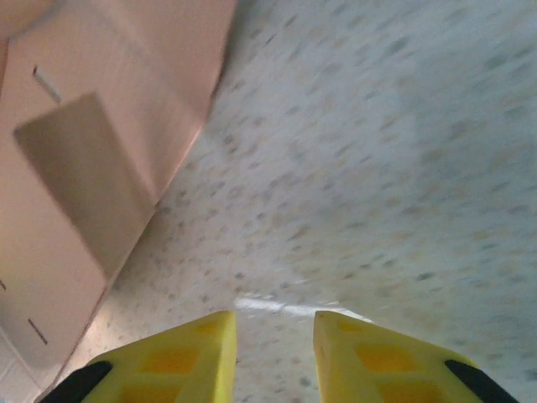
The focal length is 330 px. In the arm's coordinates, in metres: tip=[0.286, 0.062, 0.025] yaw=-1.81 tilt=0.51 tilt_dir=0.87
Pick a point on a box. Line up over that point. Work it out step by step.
Box: at (106, 88)
Going straight down, the gripper lands at: (298, 298)
Error right in the picture ≈ -0.078 m
Error up in the picture ≈ 0.071 m
Picture right, in the arm's axes = (cos(yaw), sin(yaw)) = (cos(-1.81), sin(-1.81)) = (-0.237, -0.972)
Picture up, in the arm's axes = (-sin(yaw), cos(yaw)) = (0.972, -0.237)
Move = error right · picture right + error up · picture up = -0.078 · (-0.237, -0.972) + 0.071 · (0.972, -0.237) = (0.087, 0.059) m
Goal = tip + move = (0.286, 0.062) + (0.087, 0.059) = (0.373, 0.121) m
Length of the move = √(0.087² + 0.059²) = 0.105 m
Lined up to begin with (within 0.02 m)? 0.105 ≥ 0.02, so no
